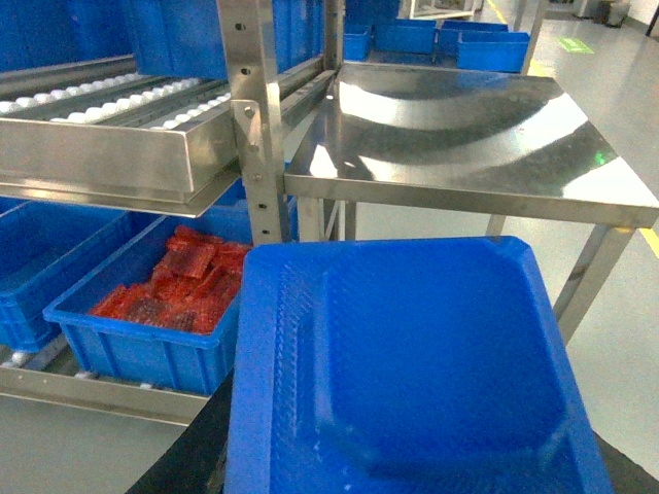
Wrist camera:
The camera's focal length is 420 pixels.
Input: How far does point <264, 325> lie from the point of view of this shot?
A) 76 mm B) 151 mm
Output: A) 76 mm
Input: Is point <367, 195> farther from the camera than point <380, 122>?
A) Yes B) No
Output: B) No
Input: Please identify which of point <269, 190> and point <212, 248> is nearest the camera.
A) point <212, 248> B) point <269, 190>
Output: B) point <269, 190>
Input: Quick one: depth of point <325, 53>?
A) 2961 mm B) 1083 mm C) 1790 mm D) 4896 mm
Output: B) 1083 mm
